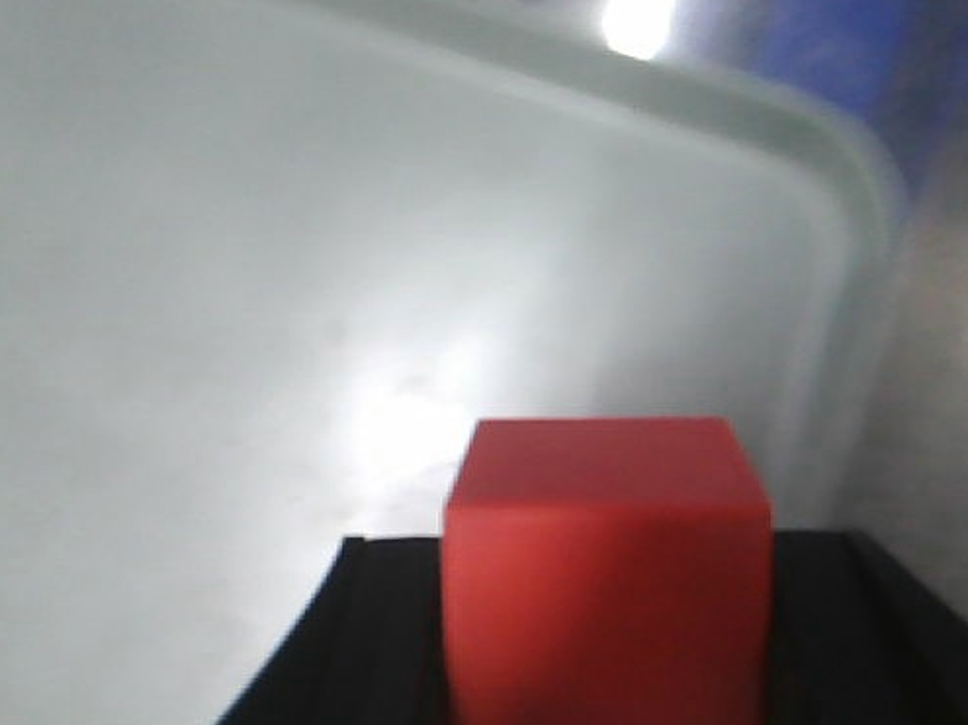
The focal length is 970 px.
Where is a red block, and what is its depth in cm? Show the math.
Pixel: (609, 542)
Endpoints: (444, 610), (769, 610)
Apparent size = 769 - 444 = 325 px
True size ≈ 3.4 cm
Depth = focal length · true size / apparent size = 970 · 3.4 / 325 = 10.1 cm
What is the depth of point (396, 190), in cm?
22.7
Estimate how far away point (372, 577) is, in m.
0.105
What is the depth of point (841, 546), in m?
0.116
